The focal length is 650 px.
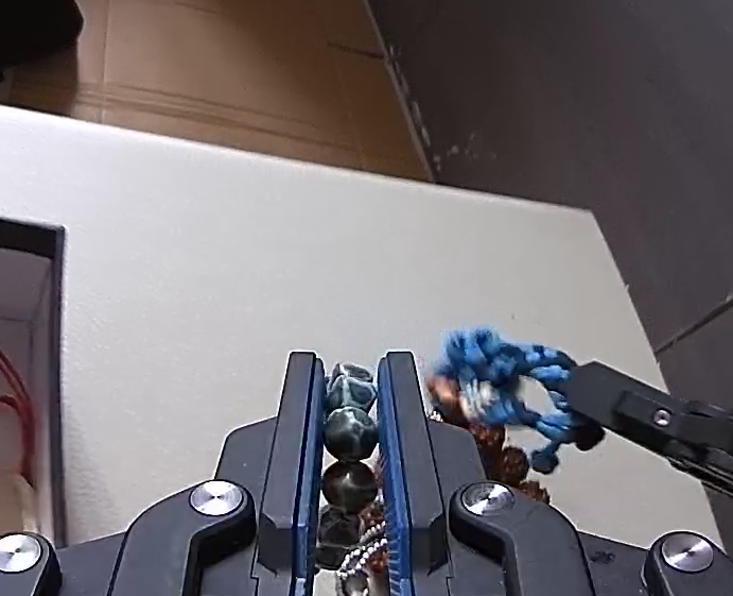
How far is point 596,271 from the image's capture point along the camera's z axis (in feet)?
1.279

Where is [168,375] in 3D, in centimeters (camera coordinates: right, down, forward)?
(-6.9, 2.8, 22.2)

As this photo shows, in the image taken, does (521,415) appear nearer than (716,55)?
Yes

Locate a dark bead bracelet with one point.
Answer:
[349, 437]

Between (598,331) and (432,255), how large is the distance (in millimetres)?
116

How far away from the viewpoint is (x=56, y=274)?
15.4 centimetres

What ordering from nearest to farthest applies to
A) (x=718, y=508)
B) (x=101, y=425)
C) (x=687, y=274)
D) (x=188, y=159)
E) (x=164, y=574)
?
(x=164, y=574) → (x=101, y=425) → (x=188, y=159) → (x=718, y=508) → (x=687, y=274)

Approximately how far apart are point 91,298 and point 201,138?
0.715 metres

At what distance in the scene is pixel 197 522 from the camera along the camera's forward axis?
0.080m

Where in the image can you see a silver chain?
(358, 559)

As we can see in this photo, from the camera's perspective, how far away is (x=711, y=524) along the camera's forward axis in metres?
0.326

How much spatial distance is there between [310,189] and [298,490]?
229 millimetres

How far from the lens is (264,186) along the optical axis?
0.288 m

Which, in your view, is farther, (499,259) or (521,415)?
(499,259)

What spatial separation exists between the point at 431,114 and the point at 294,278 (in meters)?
0.911

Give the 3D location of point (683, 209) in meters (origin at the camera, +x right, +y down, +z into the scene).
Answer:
(0.378, -0.094, 0.709)

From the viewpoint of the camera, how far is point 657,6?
727 millimetres

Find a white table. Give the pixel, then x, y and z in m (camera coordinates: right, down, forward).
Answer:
(172, 230), at (-0.077, -0.026, 0.251)

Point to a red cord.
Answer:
(27, 430)

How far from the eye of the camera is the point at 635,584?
7.7cm

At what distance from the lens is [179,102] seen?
0.892 metres
